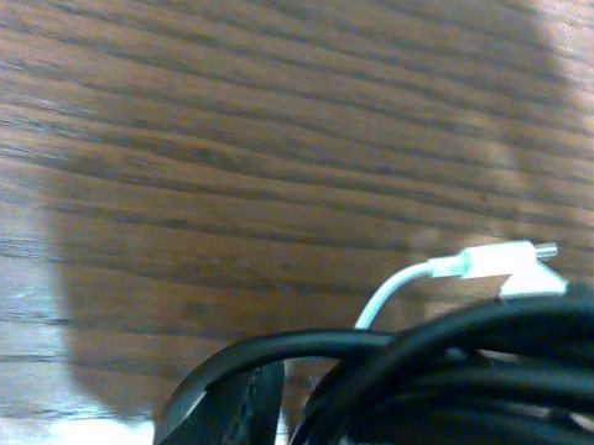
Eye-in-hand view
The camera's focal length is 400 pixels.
The point at column 110, row 338 has a depth from the camera of 9 centimetres.
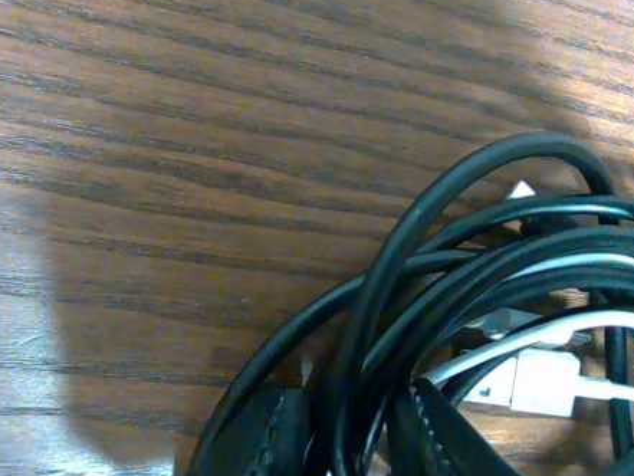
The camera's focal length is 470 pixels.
The point at column 7, row 429 has a depth from the camera of 9 centimetres.
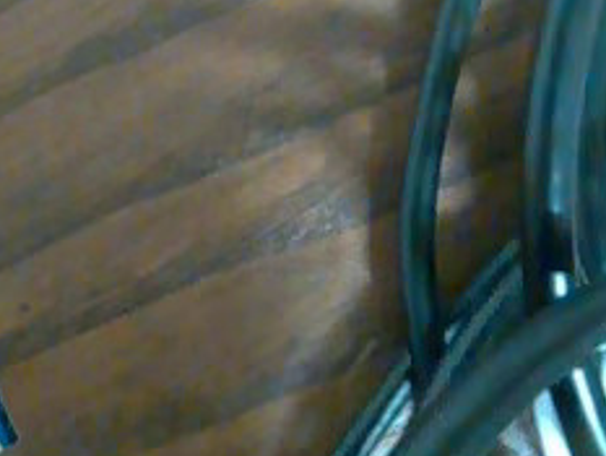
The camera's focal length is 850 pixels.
The point at column 349, row 303 has a depth from the camera of 11 centimetres.
